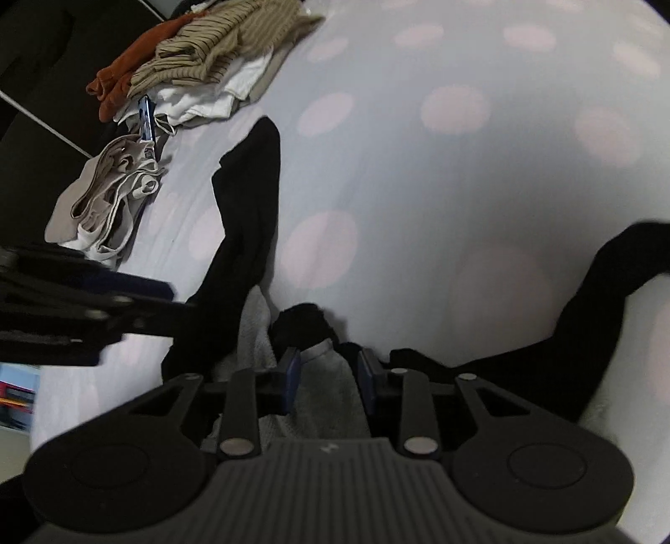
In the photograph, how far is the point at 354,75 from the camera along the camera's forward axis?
33.6cm

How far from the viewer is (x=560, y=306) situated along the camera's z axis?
0.154 metres

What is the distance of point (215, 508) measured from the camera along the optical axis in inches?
1.59

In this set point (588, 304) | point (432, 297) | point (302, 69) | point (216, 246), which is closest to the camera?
point (588, 304)

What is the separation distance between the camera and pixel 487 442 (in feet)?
0.179

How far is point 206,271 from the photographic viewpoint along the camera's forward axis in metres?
0.311

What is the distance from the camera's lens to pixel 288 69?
0.432 meters

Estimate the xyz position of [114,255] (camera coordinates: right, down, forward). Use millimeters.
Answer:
(-345, -44, 411)

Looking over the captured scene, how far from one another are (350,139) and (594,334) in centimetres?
26.9

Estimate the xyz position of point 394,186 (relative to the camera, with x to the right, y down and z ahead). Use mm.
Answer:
(52, -80, 246)

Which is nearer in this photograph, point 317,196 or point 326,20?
point 317,196

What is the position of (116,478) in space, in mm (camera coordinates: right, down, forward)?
(-41, 37, 41)

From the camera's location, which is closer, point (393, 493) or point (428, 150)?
point (393, 493)

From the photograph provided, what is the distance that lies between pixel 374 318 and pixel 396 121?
0.194 meters

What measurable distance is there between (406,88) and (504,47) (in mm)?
140

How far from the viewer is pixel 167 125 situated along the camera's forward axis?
517 millimetres

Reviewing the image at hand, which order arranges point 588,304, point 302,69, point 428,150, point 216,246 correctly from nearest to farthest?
1. point 588,304
2. point 428,150
3. point 216,246
4. point 302,69

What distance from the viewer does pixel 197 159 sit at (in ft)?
1.430

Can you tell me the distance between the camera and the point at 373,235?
239mm

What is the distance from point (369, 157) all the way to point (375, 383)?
0.227 meters

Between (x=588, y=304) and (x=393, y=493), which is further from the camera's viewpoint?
(x=588, y=304)

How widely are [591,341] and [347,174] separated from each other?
0.235m

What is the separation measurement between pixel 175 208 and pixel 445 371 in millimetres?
405
